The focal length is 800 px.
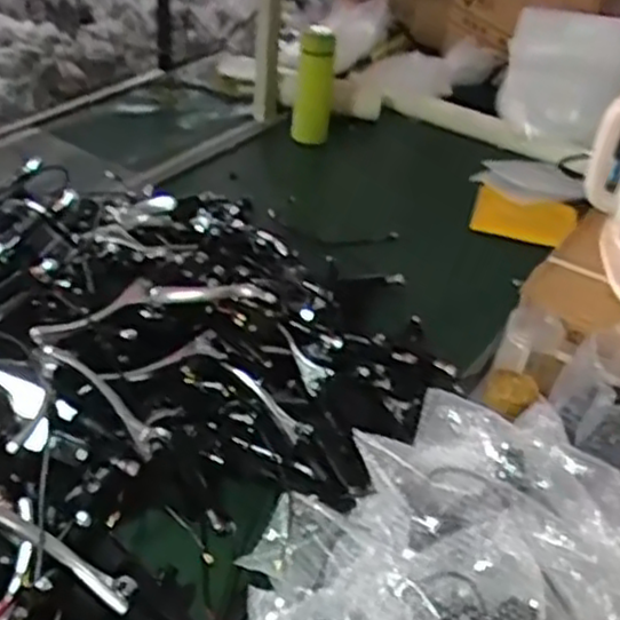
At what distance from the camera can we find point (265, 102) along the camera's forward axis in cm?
155.5

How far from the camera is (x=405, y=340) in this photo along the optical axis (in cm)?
103.5

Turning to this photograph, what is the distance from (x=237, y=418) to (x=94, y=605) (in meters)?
0.252

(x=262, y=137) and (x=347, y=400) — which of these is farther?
(x=262, y=137)

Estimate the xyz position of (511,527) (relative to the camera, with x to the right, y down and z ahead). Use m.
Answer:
(0.148, 0.159, 0.582)

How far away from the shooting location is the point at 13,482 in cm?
69.9

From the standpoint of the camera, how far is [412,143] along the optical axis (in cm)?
166.7

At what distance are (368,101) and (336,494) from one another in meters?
1.110

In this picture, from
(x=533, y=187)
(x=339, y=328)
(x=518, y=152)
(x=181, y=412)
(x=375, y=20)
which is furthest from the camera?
(x=375, y=20)

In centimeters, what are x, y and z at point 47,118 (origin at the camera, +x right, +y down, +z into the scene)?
(-47.4, -34.6, 146.3)

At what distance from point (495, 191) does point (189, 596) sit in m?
0.944

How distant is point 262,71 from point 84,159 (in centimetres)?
39.2

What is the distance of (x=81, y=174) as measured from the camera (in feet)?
4.689

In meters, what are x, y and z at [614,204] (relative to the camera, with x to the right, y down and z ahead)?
(0.364, -0.126, 0.961)

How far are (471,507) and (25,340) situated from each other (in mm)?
436

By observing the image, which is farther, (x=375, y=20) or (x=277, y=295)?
(x=375, y=20)

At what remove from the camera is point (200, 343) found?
866 mm

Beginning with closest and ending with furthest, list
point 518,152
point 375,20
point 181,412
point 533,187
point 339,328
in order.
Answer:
1. point 181,412
2. point 339,328
3. point 533,187
4. point 518,152
5. point 375,20

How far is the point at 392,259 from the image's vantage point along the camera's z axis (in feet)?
4.080

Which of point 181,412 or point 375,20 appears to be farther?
point 375,20

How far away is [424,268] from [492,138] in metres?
0.520

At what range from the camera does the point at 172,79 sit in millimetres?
1736

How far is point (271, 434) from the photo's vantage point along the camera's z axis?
832 millimetres
